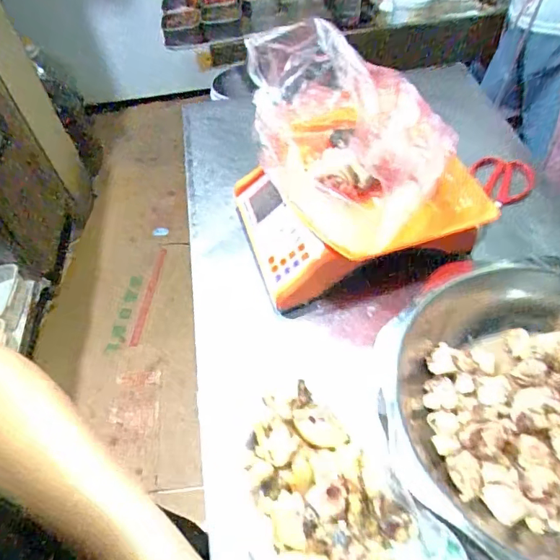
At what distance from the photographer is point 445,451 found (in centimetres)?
50.0

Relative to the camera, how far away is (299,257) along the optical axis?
64.3 cm

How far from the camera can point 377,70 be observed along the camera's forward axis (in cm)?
60.7

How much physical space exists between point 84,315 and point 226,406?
4.252ft

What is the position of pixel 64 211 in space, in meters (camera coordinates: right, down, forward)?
(-0.802, -0.256, 1.763)

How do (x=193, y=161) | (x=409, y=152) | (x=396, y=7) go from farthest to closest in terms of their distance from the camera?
1. (x=396, y=7)
2. (x=193, y=161)
3. (x=409, y=152)

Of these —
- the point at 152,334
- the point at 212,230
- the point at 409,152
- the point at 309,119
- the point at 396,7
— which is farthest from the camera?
the point at 152,334

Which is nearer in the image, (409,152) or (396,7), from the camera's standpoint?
(409,152)

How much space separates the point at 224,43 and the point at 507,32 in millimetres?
765

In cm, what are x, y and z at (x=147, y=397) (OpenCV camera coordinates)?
(-43.0, 38.3, 153.7)

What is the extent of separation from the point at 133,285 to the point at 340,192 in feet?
4.575

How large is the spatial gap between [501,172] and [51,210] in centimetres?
149.4

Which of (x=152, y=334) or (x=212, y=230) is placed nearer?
(x=212, y=230)

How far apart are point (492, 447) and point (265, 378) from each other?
1.069 ft

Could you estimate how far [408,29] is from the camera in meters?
1.391

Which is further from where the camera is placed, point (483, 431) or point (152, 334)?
point (152, 334)

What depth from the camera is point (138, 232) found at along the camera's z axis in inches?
80.65

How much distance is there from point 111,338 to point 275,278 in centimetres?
119.6

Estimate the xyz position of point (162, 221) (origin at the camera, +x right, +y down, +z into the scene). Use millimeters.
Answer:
(-509, -255, 2056)

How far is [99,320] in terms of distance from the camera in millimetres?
1747

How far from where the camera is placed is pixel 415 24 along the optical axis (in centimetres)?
135.8

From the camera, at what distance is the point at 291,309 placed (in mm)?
660

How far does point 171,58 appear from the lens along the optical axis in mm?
2557
